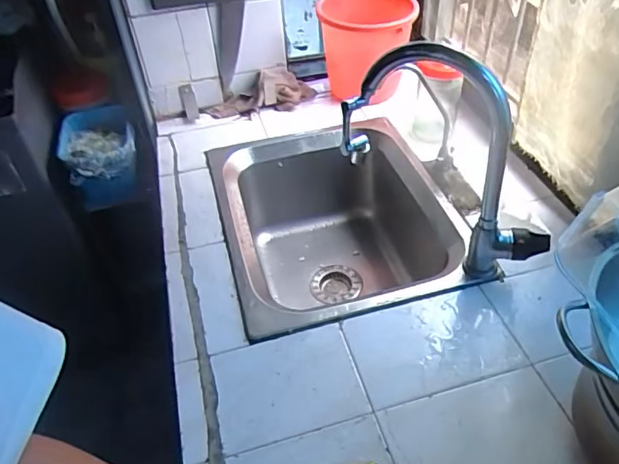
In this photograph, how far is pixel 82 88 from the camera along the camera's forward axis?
1256mm

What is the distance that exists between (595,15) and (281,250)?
70.9cm

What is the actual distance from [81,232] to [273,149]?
50.6 cm

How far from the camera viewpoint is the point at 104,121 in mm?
1217

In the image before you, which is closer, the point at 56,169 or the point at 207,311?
the point at 207,311

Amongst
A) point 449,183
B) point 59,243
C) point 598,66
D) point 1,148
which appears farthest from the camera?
point 59,243

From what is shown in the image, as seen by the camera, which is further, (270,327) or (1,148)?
(1,148)

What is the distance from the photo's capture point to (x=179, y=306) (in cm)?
80.1

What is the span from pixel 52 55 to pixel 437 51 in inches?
39.84

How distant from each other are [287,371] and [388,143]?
1.790ft

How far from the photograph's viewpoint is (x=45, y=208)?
3.814 feet

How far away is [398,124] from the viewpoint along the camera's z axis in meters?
1.14

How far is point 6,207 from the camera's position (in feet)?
3.73

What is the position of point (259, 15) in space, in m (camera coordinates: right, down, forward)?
(-0.102, -0.447, 1.101)

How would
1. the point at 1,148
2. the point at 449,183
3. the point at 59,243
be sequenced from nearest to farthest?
the point at 449,183 → the point at 1,148 → the point at 59,243

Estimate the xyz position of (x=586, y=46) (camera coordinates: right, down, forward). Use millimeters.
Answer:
(390, -261, 730)

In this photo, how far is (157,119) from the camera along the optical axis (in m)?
1.17

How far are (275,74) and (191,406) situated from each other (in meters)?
0.73

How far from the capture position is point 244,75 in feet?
3.73

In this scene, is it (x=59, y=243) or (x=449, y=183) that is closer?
(x=449, y=183)

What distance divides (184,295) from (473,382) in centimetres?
43.6

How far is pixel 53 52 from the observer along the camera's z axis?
126.0cm

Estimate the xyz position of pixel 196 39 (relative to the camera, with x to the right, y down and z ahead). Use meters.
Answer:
(-0.228, -0.390, 1.085)
